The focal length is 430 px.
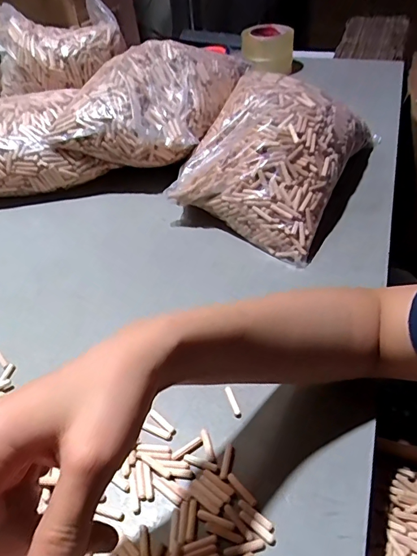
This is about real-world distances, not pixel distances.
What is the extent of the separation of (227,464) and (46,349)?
0.222m

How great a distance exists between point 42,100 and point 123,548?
24.82 inches

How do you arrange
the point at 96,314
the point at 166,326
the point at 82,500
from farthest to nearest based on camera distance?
the point at 96,314 → the point at 166,326 → the point at 82,500

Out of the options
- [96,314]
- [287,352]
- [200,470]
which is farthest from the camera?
[96,314]

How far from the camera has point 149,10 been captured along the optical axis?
2323mm

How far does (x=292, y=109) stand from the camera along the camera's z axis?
0.558 meters

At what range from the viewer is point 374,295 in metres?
0.364

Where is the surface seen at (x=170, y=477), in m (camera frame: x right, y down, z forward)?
(-0.031, 0.160, 0.344)

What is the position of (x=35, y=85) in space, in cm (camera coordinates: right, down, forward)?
(-31.0, -34.7, 77.1)

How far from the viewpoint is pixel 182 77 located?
64.1 cm

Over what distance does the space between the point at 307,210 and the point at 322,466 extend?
28.8 centimetres

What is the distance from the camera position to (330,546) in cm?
30.8

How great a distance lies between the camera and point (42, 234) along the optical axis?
59.5cm

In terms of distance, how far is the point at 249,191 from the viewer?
51.9 centimetres

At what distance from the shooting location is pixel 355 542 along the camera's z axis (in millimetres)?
309

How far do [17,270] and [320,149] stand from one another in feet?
1.359

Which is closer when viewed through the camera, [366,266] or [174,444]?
[174,444]

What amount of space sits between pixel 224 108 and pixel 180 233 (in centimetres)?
23.3

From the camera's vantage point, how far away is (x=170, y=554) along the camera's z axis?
30.7cm

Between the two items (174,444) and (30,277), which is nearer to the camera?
(174,444)

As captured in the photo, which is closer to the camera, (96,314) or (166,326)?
(166,326)

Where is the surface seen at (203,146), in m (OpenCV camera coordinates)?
(-0.007, -0.193, 0.631)

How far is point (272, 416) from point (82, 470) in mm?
227
